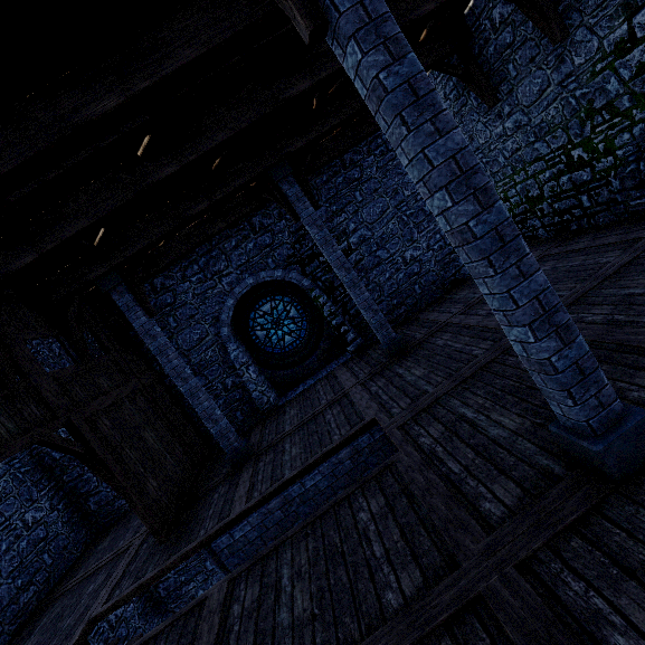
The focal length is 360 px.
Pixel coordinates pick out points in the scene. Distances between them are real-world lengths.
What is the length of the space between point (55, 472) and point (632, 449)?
13677 millimetres

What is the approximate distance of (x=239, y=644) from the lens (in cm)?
374

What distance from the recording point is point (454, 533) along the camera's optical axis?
10.8 ft

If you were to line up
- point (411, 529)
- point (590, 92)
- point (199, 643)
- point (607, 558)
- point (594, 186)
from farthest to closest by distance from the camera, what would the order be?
point (594, 186)
point (590, 92)
point (199, 643)
point (411, 529)
point (607, 558)

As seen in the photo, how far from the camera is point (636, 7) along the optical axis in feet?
18.3

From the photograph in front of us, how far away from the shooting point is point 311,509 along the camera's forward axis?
6439 millimetres

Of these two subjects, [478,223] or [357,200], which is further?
[357,200]

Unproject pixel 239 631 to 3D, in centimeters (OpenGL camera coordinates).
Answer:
(-89, -331, -391)

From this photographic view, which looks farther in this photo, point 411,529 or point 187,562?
point 187,562

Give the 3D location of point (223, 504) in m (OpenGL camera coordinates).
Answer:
(-2.00, -3.66, -7.29)

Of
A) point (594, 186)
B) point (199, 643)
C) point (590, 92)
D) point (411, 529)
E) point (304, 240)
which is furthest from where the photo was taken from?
point (304, 240)

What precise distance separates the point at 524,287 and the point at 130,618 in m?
13.6

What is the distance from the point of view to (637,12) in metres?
5.60

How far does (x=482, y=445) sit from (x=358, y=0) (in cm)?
434

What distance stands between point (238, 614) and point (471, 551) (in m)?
2.84

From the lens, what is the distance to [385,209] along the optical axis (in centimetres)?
1148

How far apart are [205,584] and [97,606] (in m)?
6.09

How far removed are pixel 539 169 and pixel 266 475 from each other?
9899 mm

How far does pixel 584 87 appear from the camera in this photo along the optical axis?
22.9 feet

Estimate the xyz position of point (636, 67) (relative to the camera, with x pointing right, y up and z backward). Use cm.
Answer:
(545, 443, -604)

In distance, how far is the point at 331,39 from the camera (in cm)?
267

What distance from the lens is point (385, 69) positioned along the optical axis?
2.48 meters

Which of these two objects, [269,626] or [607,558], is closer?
[607,558]
